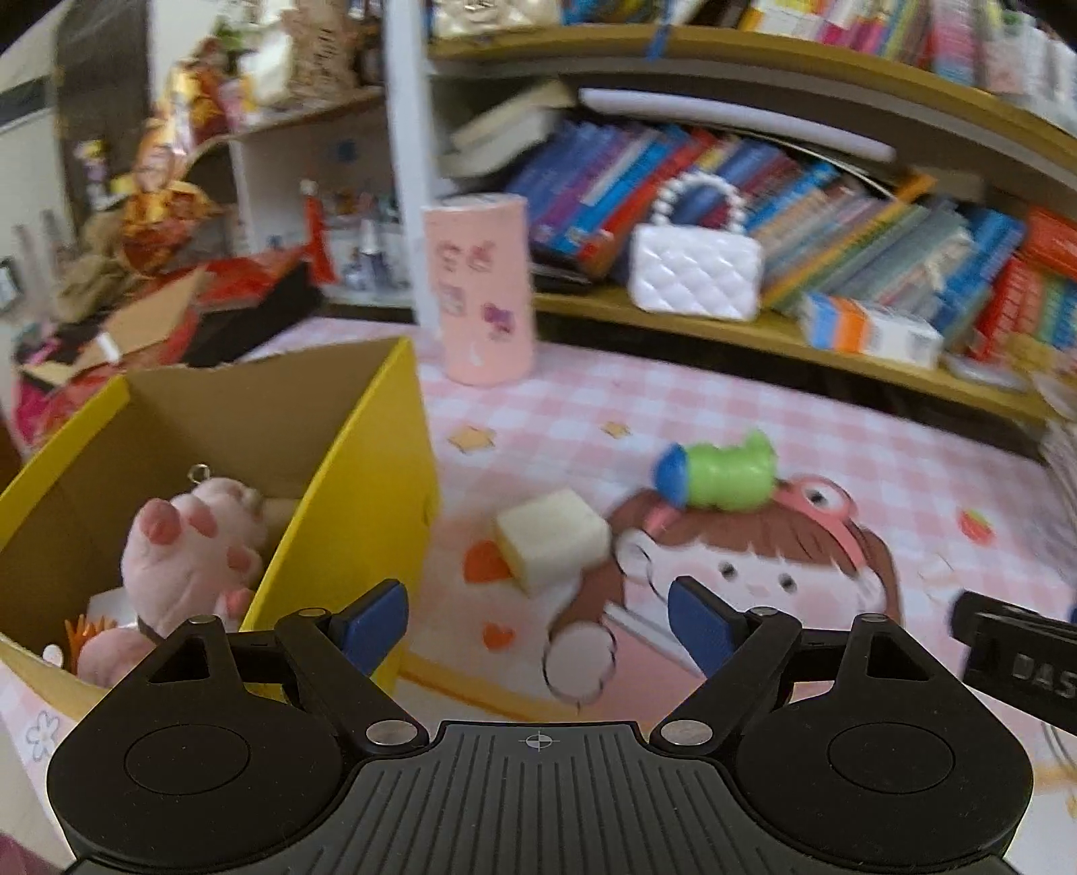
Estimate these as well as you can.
the blue cap at (671,472) vs the pink plush toy closest:
The pink plush toy
the cream foam cube measured width:
6 cm
camera depth of the yellow cardboard box:
20 cm
real distance the blue cap at (671,472) to the yellow cardboard box at (364,451):
18 cm
the pink cylinder container range from camera:
36 cm
